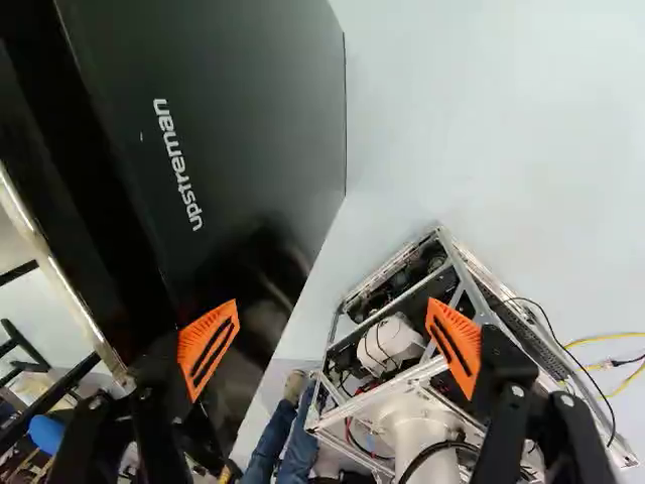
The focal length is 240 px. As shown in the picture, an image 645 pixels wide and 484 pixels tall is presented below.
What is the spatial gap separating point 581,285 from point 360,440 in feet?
3.132

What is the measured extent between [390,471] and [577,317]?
0.913 metres

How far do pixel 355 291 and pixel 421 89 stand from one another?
0.729 meters

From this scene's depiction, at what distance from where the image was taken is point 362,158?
80.0 cm

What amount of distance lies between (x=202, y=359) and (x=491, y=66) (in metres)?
0.903

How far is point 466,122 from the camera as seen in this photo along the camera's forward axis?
70.2 centimetres

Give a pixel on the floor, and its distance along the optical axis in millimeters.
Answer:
(544, 182), 735 millimeters

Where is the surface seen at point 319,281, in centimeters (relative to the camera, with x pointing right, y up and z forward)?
(-5.0, -13.4, 107.1)

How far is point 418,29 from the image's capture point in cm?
62.4

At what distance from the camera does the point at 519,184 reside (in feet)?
2.462

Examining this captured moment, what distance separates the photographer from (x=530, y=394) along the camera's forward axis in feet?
0.340

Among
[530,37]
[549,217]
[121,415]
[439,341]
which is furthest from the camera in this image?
[549,217]

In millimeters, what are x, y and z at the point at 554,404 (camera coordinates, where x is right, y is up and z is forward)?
(95, -65, 99)

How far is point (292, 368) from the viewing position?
1.451 m

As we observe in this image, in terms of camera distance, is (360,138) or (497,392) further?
(360,138)

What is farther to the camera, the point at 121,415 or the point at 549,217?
the point at 549,217

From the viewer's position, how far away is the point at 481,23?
0.595 m

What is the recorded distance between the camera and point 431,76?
66.6cm
